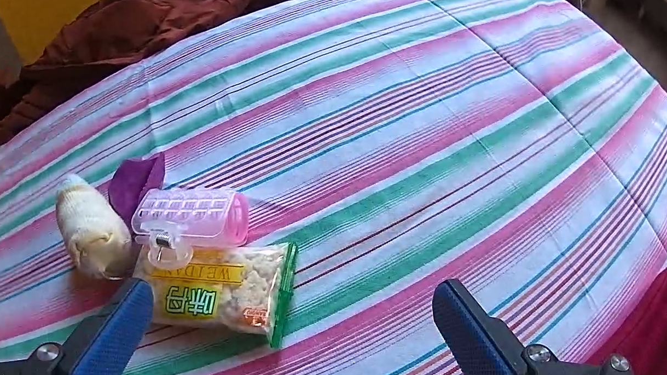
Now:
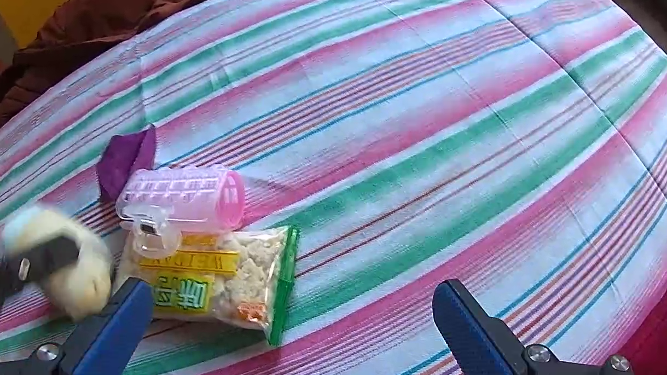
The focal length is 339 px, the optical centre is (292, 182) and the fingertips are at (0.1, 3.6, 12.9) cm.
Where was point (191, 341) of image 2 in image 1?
[199, 346]
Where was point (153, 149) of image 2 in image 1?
[163, 171]
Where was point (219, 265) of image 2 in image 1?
[226, 276]
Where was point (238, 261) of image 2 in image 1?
[243, 273]
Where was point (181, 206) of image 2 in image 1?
[193, 223]
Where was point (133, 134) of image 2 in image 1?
[144, 159]
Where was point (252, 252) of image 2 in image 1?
[256, 265]
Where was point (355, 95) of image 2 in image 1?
[349, 124]
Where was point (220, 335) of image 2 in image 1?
[226, 340]
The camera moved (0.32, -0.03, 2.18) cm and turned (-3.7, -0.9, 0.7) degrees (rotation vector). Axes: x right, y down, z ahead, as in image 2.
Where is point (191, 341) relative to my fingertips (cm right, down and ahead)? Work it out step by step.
Match in image 1: (199, 346)
Lens distortion: too large to triangulate
Estimated depth ≈ 16.2 cm
Right of the camera ≈ -5.4 cm
Down from the camera ≈ 8.6 cm
From the fingertips = (right, down, depth) − fingertips = (-5.4, 8.6, 16.2) − (0.1, 3.6, 12.9) = (-5.5, 5.0, 3.3) cm
Between the fingers? no
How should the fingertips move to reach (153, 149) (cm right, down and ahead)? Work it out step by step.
Match in image 1: (163, 171)
Lens distortion: too large to triangulate
Estimated depth ≈ 20.5 cm
Right of the camera ≈ -9.0 cm
Down from the camera ≈ -2.1 cm
From the fingertips = (right, down, depth) − fingertips = (-9.0, -2.1, 20.5) − (0.1, 3.6, 12.9) = (-9.1, -5.7, 7.6) cm
Between the fingers? no
